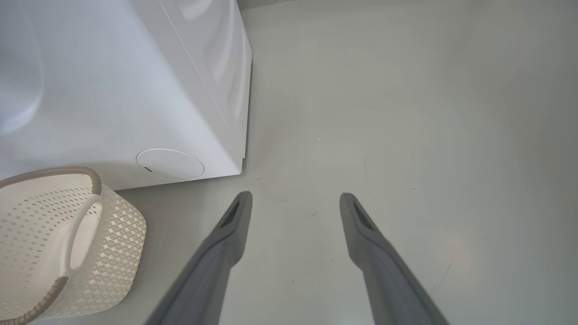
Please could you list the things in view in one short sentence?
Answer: I can see a white washing machine, a cream-white basket, a grey floor and two dark gripper fingers.
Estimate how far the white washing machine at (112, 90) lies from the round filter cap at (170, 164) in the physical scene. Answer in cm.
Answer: 15.9
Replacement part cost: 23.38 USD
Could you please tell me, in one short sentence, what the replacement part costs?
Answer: The replacement part costs 23.38 USD.
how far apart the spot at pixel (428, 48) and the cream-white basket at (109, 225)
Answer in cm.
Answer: 74.7
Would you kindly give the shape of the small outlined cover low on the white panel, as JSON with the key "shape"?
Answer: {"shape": "round"}
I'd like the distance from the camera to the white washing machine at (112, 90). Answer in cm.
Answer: 24.3
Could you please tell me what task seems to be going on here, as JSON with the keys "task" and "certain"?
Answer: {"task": "possibly doing laundry", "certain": false}
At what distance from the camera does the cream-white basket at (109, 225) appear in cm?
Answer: 31.7
